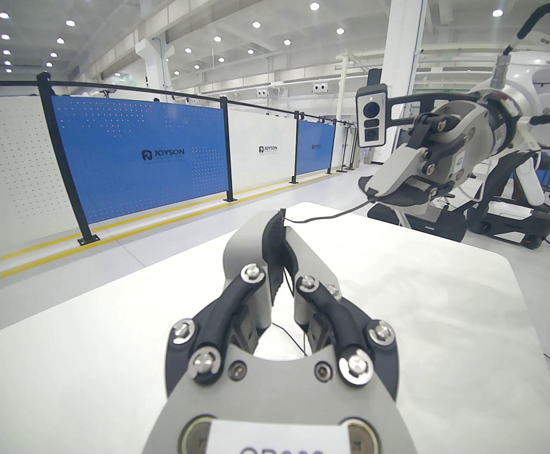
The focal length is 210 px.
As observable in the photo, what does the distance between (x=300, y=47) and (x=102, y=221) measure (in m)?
5.493

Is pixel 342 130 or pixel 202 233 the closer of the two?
pixel 202 233

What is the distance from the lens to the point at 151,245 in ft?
5.140

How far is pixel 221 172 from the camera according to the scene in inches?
94.82

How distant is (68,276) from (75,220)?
0.485 metres

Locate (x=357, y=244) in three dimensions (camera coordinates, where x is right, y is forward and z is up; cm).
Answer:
(18.6, 48.9, -4.2)

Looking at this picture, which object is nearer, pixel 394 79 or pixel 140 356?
pixel 140 356

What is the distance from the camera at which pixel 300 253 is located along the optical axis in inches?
4.10

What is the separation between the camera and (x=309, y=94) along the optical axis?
5.104 meters

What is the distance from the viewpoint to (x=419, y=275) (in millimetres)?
388

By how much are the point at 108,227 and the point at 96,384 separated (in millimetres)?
1984

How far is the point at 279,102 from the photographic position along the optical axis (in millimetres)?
5271

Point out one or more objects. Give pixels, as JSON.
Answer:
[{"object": "zip tie", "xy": [326, 217]}]

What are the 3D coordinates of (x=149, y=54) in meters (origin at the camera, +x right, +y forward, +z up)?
(-2.755, 4.048, 3.624)

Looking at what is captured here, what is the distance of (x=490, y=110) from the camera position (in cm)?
17.7

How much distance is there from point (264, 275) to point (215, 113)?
2.476 m

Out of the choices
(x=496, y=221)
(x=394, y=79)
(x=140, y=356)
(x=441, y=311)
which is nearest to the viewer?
(x=140, y=356)

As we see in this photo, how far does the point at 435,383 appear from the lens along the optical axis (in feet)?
0.697
